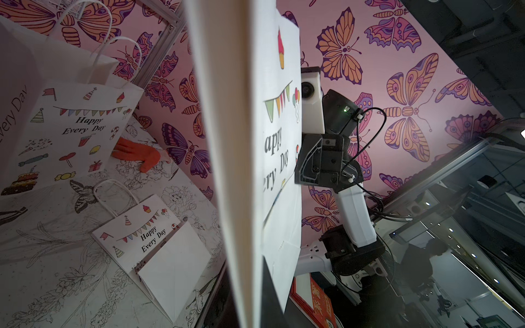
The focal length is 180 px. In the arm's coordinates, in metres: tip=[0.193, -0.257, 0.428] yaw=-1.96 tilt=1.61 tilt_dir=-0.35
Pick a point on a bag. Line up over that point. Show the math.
Bag: at (68, 106)
Where the gripper would land: below the picture
Error right in the picture ≈ -0.265 m
Error up in the picture ≈ 0.261 m
Picture right, in the arm's axes = (cos(yaw), sin(yaw)) = (cos(-1.96), sin(-1.96)) = (-0.379, -0.925)
Picture up, in the arm's axes = (-sin(yaw), cos(yaw)) = (0.925, -0.379)
Move = error right × picture right + error up × picture up = -0.265 × (-0.379, -0.925) + 0.261 × (0.925, -0.379) = (0.342, 0.146) m
Target = tip + move = (0.193, -0.257) + (0.342, 0.146) = (0.535, -0.111) m
Length of the move = √(0.342² + 0.146²) = 0.372 m
Lined up already (within 0.02 m)? 0.372 ≥ 0.02, so no
